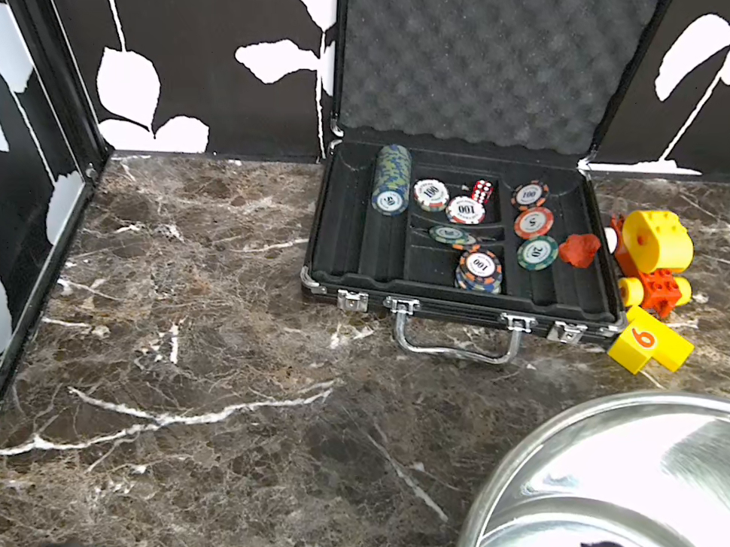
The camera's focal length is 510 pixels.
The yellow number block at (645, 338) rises 3 cm from the countertop.
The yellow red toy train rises 7 cm from the countertop.
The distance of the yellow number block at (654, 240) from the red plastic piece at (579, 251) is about 6 cm.
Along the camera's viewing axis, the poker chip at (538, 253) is 51 cm out.
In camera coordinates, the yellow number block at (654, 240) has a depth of 47 cm.
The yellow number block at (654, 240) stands 7 cm high.
